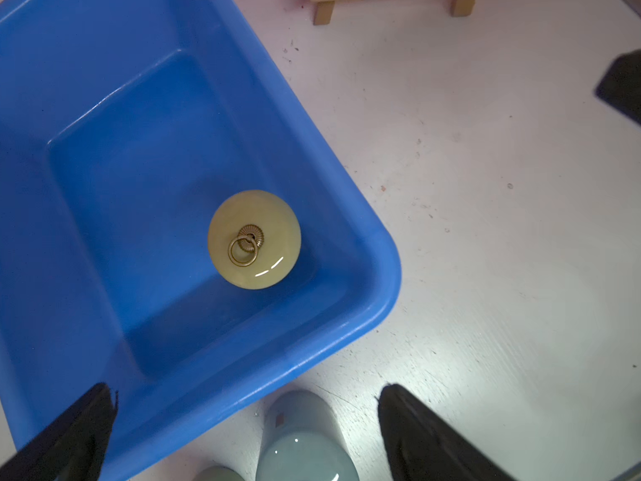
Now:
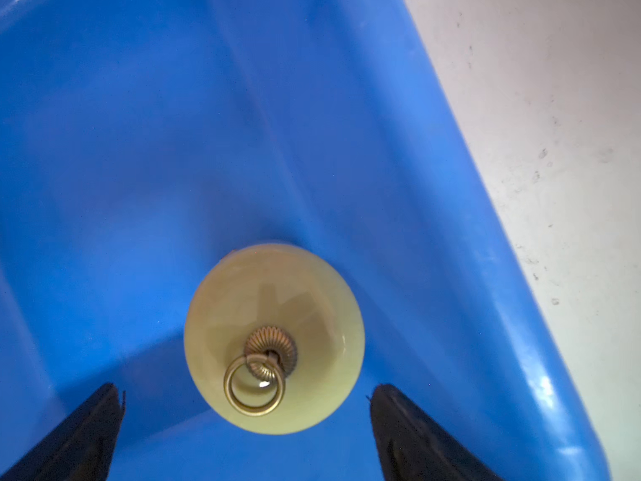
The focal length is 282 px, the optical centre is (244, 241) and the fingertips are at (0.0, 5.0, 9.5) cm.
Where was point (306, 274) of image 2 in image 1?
[265, 199]
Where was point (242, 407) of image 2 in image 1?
[236, 261]
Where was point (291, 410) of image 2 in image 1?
[264, 265]
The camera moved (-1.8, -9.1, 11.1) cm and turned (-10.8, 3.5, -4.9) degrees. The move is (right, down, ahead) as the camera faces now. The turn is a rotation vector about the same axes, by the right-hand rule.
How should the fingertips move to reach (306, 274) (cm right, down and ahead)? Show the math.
Same point in image 1: (265, 199)
Lens distortion: small
With the camera's turn undone = (265, 199) rotated by (10.8, -3.5, 4.9) degrees = (254, 144)
Disparity in y = 144 − 274 = -130 px
Pixels from centre = 144 − 241 = -97 px
Depth = (focal length × move down − pixels from centre × move ahead) ÷ disparity = (282 × (-9.1) − (-97) × 11.1) ÷ (-130) = (-2566.2 − (-1076.7)) ÷ (-130) = -1489.5 ÷ (-130) = 11.5 cm
Right of the camera = (x − centre x) × depth ÷ focal length = (306 − 244) × 11.5 ÷ 282 = 2.5 cm
Down from the camera = (y − centre y) × depth ÷ focal length = (274 − 241) × 11.5 ÷ 282 = 1.3 cm
Offset = (right, down, depth) − fingertips = (2.5, 1.3, 11.5) − (0.0, 5.0, 9.5) = (2.5, -3.7, 2.0) cm
Between the fingers? no
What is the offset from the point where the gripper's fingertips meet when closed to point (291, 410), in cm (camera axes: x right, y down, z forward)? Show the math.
Same point in image 1: (264, 265)
Lens distortion: small
With the camera's turn undone = (264, 265) rotated by (10.8, -3.5, 4.9) degrees = (247, 213)
Disparity in y = 213 − 410 = -197 px
Pixels from centre = 213 − 241 = -28 px
Depth = (focal length × move down − pixels from centre × move ahead) ÷ disparity = (282 × (-9.1) − (-28) × 11.1) ÷ (-197) = (-2566.2 − (-310.8)) ÷ (-197) = -2255.4 ÷ (-197) = 11.4 cm
Right of the camera ≈ 1.9 cm
Down from the camera ≈ 6.4 cm
Offset = (right, down, depth) − fingertips = (1.9, 6.4, 11.4) − (0.0, 5.0, 9.5) = (1.9, 1.4, 1.9) cm
Between the fingers? no
